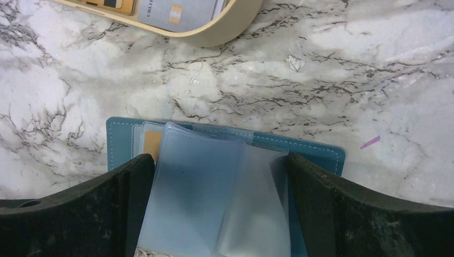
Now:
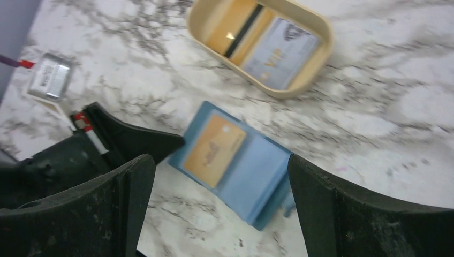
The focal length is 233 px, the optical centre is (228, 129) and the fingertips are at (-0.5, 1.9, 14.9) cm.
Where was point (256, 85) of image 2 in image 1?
[174, 38]
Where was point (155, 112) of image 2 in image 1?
[60, 133]
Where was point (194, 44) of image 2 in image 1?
[64, 7]
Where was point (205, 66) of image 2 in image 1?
[93, 37]
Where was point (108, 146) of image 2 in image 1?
out of view
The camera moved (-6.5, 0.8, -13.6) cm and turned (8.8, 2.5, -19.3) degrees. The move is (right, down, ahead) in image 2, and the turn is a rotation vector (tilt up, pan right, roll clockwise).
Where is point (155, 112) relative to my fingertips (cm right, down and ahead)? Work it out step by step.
Same point in image 1: (60, 133)
Lens distortion: small
Without the rotation = (60, 133) rotated by (-8.8, -2.5, 19.3) degrees = (47, 110)
Parallax in x = 47 - 155 = -108 px
Pixels from centre = 47 - 228 = -181 px
Depth = (focal length · move right - pixels from centre · move ahead) / parallax = (233 · (-6.5) - (-181) · (-13.6)) / (-108) = (-1514.5 - 2461.6) / (-108) = -3976.1 / (-108) = 36.8 cm
Right of the camera = (x - centre x) · depth / focal length = (155 - 228) · 36.8 / 233 = -11.5 cm
Down from the camera = (y - centre y) · depth / focal length = (112 - 129) · 36.8 / 233 = -2.7 cm
Offset = (right, down, depth) - fingertips = (-11.5, -2.7, 36.8) - (-0.5, 1.9, 14.9) = (-11.0, -4.6, 21.9) cm
Between the fingers? no
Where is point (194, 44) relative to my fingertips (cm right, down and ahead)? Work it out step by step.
Same point in image 1: (64, 7)
Lens distortion: small
Without the rotation = (64, 7) rotated by (-8.8, -2.5, 19.3) degrees = (104, 1)
Parallax in x = 104 - 194 = -90 px
Pixels from centre = 104 - 228 = -124 px
Depth = (focal length · move right - pixels from centre · move ahead) / parallax = (233 · (-6.5) - (-124) · (-13.6)) / (-90) = (-1514.5 - 1686.4) / (-90) = -3200.9 / (-90) = 35.6 cm
Right of the camera ≈ -5.3 cm
Down from the camera ≈ -13.1 cm
Offset = (right, down, depth) - fingertips = (-5.3, -13.1, 35.6) - (-0.5, 1.9, 14.9) = (-4.8, -15.0, 20.7) cm
Between the fingers? no
